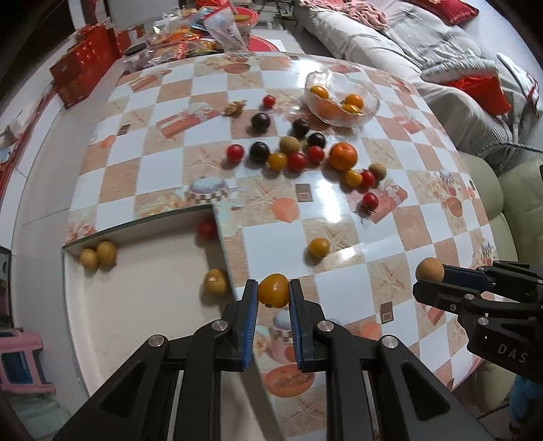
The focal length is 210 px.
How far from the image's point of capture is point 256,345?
0.19m

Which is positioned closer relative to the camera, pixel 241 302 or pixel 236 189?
pixel 241 302

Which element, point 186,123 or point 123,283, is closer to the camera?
point 123,283

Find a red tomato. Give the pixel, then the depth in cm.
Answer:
[369,201], 23.6 cm

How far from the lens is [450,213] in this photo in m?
0.27

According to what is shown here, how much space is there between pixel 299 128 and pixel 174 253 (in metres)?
0.22

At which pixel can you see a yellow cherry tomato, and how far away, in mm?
[273, 288], 115 mm

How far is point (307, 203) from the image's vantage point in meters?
0.24

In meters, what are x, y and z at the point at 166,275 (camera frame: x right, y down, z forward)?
(-0.113, 0.046, 0.196)

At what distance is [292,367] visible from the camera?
0.604 feet

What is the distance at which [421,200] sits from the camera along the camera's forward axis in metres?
0.27

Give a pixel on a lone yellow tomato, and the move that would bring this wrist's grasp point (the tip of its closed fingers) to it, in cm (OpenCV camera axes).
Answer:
[318,246], offset (4.7, -1.9, 8.3)

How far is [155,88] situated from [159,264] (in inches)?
13.73

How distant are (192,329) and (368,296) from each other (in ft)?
0.63

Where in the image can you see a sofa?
[475,101]

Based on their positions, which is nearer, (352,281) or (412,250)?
(352,281)

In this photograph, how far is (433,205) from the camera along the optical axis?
0.894ft

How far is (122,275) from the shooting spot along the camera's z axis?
0.618ft

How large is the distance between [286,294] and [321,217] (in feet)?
0.47

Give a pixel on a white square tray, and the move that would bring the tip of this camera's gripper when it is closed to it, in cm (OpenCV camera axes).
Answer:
[135, 305], offset (-14.8, 4.5, 5.0)

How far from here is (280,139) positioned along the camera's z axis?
27.2cm

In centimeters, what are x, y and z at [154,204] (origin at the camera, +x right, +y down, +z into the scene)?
(-14.4, -3.2, 22.3)

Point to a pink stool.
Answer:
(20, 359)
